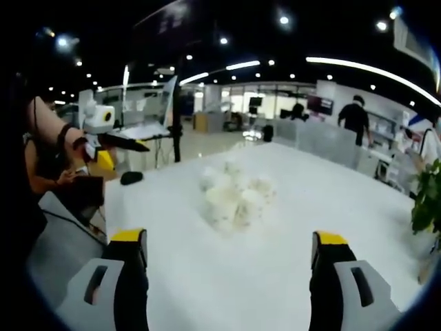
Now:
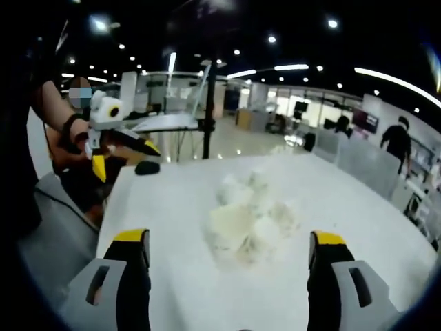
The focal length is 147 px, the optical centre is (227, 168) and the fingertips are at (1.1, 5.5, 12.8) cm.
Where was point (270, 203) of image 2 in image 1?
[246, 181]
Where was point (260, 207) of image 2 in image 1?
[240, 185]
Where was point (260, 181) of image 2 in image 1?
[233, 168]
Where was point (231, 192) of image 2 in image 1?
[214, 179]
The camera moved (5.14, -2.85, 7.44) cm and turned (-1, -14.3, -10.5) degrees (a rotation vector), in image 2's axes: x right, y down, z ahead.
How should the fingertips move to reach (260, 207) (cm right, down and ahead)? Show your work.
In image 1: (240, 185)
Lens distortion: too large to triangulate
Depth ≈ 28.9 cm
Right of the camera ≈ 6.6 cm
Down from the camera ≈ 8.2 cm
From the fingertips = (right, down, depth) − fingertips = (6.6, 8.2, 28.9) − (1.1, 5.5, 12.8) = (5.5, 2.7, 16.1) cm
Between the fingers? no
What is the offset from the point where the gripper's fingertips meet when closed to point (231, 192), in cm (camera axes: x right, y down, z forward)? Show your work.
In image 1: (214, 179)
Lens distortion: small
With the camera's turn undone = (214, 179) rotated by (1, 14.3, 10.5) degrees = (249, 177)
Disparity in x = 249 − 231 = 18 px
Pixels from centre = 249 − 227 = 22 px
Depth = (focal length × move right − pixels from centre × move ahead) ÷ disparity = (147 × 5.14 − 22 × 7.44) ÷ 18 = (755.58 − 163.68) ÷ 18 = 591.9 ÷ 18 = 32.9 cm
Right of the camera ≈ 0.9 cm
Down from the camera ≈ 5.6 cm
From the fingertips = (right, down, depth) − fingertips = (0.9, 5.6, 32.9) − (1.1, 5.5, 12.8) = (-0.2, 0.1, 20.1) cm
Between the fingers? no
